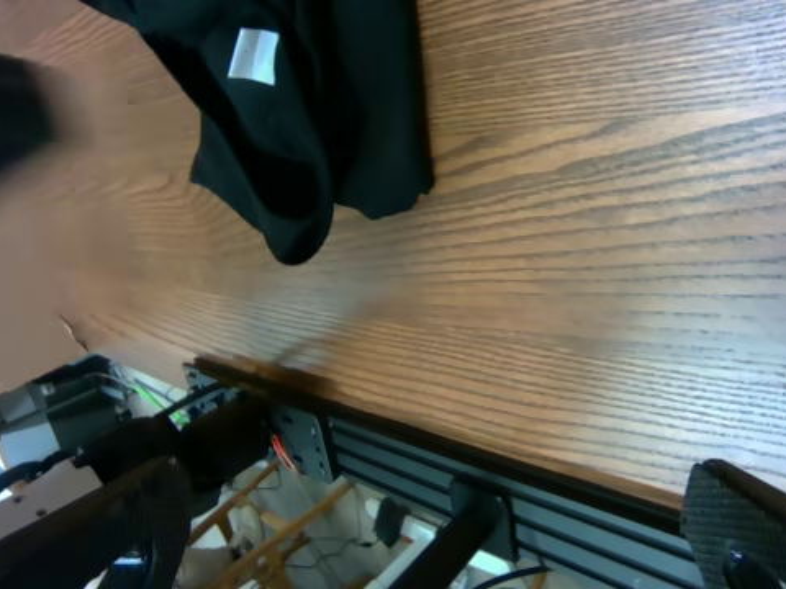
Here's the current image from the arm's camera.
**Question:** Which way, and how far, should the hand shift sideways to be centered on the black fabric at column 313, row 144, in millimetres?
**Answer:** Estimate: 69 millimetres to the left.

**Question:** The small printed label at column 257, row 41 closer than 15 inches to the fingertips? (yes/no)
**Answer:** Yes

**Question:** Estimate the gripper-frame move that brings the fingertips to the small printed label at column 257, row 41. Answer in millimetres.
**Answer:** It's 98 millimetres to the left, 76 millimetres up and 239 millimetres forward.

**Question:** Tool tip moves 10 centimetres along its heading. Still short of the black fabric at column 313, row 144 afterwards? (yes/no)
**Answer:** Yes

